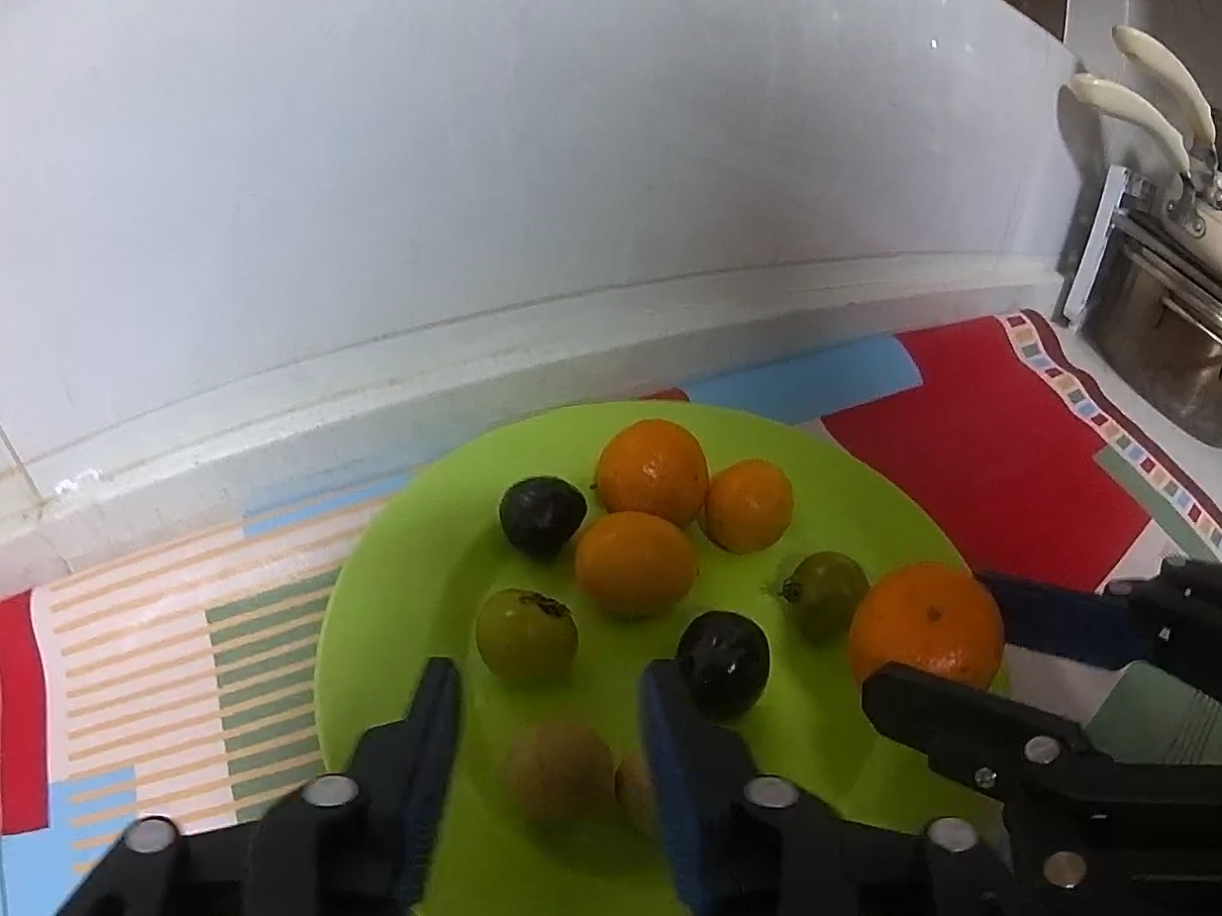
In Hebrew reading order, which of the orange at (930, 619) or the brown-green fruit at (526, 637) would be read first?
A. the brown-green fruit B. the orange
B
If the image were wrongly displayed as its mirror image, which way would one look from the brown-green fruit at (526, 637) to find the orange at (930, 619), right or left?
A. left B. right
A
